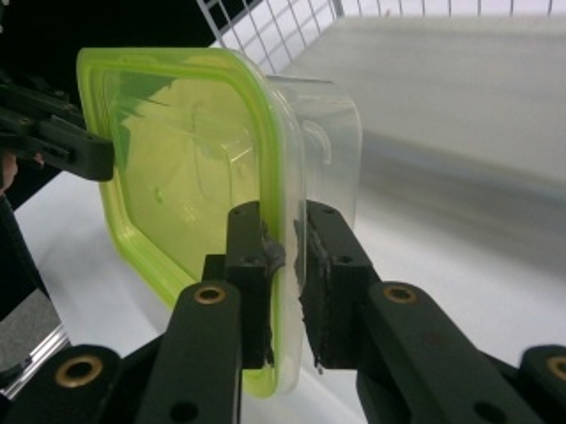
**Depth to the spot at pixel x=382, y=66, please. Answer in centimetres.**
Roughly 35.1 centimetres from the viewpoint.

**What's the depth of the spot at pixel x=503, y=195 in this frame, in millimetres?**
245 millimetres.

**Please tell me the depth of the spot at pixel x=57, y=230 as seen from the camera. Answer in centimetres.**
The spot at pixel x=57, y=230 sits about 40.4 centimetres away.

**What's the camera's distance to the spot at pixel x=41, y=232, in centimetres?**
41.4 centimetres, roughly.

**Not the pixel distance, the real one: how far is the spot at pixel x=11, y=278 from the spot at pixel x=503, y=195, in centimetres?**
About 134.3 centimetres apart.

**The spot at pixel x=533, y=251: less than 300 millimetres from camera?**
yes

